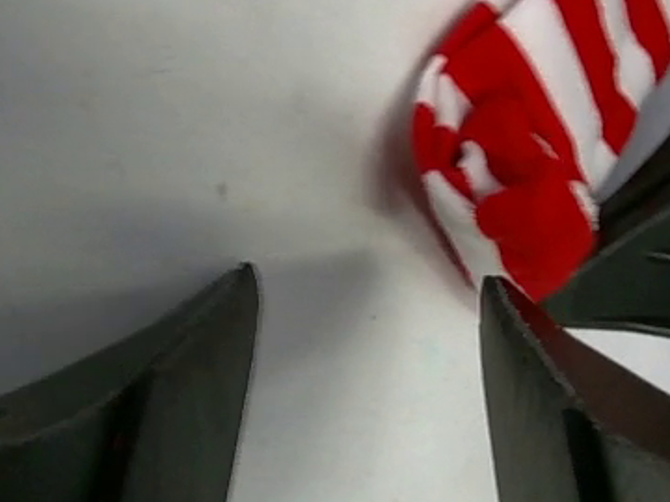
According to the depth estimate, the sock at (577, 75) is 19 centimeters from the camera.
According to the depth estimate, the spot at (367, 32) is 16 centimeters from the camera.
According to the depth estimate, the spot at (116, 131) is 13 centimeters from the camera.
